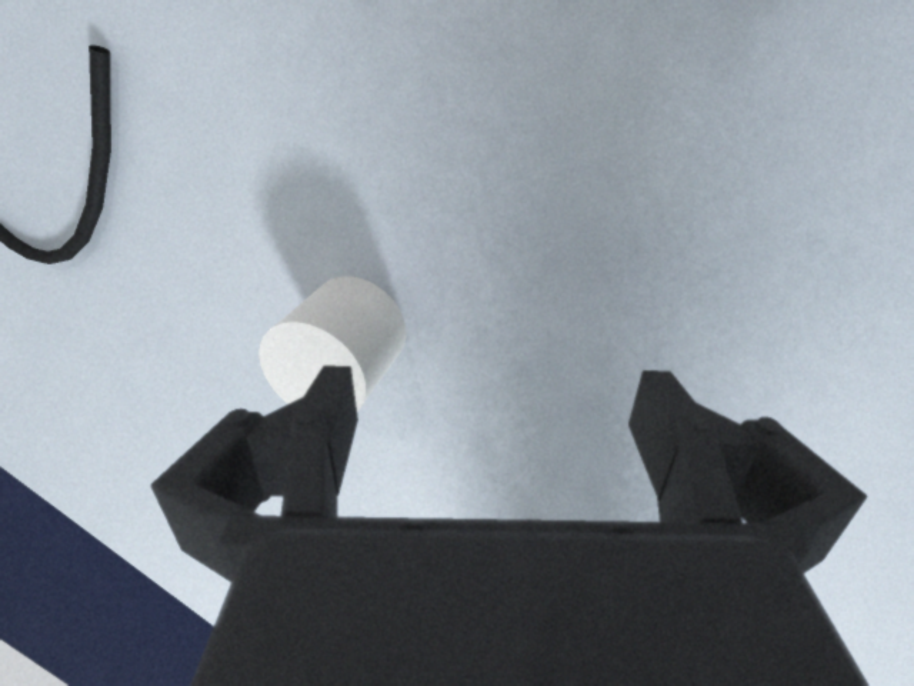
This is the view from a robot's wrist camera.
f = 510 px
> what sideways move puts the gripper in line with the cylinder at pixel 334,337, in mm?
I'd say 54 millimeters left.
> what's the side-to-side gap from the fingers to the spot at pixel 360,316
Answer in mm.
Looks like 48 millimeters left.
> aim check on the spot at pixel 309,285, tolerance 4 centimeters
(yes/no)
no
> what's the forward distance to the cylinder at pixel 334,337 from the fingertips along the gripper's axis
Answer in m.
The cylinder at pixel 334,337 is 0.047 meters ahead.
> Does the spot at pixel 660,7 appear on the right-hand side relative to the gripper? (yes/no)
yes
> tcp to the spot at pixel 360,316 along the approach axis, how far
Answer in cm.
Looks like 6.4 centimeters.
